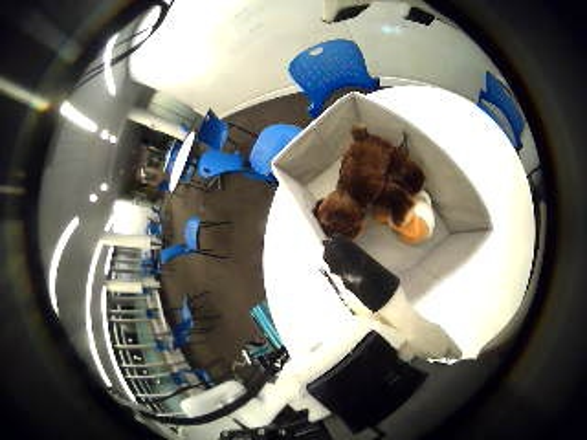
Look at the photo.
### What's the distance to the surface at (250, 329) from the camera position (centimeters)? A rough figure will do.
148 cm, roughly.

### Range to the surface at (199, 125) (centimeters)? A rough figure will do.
I'd estimate 377 cm.

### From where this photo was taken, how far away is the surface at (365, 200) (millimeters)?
It's roughly 200 mm from the lens.

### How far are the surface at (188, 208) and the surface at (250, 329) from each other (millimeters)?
3178 mm or so.

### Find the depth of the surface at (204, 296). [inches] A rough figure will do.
83 in from the camera.

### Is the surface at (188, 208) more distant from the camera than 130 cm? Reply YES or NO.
YES

